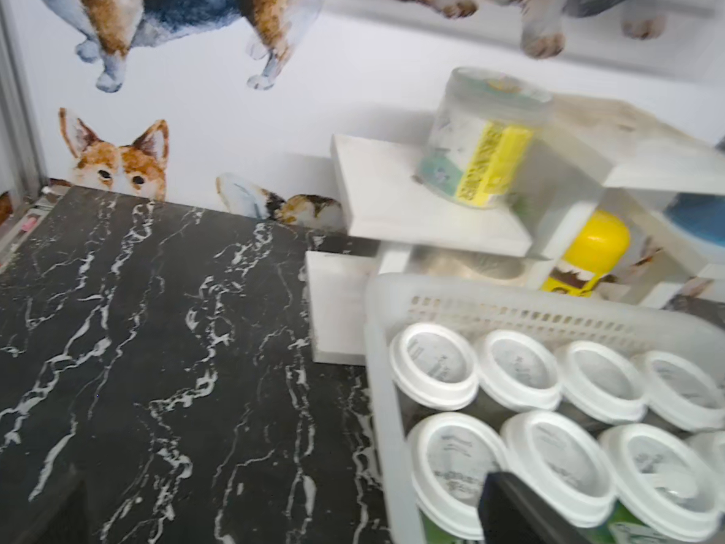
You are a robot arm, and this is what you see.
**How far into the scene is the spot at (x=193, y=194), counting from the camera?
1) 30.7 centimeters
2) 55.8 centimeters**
2

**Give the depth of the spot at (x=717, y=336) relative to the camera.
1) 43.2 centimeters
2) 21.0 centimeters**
1

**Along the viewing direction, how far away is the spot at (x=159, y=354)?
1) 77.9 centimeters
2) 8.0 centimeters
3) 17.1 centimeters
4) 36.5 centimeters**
4

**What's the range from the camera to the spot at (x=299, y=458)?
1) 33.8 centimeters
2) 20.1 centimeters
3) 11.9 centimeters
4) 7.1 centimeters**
1

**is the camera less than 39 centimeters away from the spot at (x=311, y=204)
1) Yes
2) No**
2

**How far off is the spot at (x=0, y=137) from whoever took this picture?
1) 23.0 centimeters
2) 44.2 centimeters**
2

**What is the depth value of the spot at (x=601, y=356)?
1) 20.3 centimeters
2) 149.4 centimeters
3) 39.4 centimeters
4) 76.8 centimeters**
3

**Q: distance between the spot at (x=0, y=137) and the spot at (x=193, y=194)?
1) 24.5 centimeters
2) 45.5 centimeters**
1

